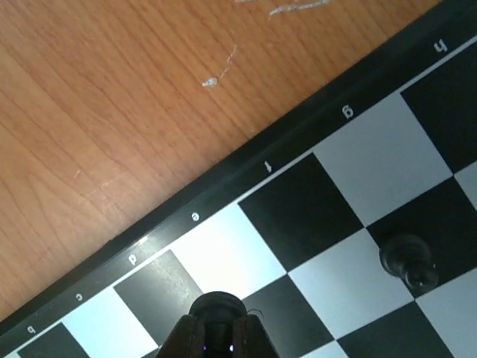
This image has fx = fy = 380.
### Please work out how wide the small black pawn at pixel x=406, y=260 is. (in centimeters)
It measures about 1.4 cm.

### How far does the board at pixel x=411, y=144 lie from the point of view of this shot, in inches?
It's about 4.7 in away.

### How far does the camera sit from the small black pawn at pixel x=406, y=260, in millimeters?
Its depth is about 120 mm.

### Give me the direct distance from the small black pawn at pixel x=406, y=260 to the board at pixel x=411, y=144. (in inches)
~1.5 in

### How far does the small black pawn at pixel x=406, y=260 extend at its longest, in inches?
About 0.8 in.

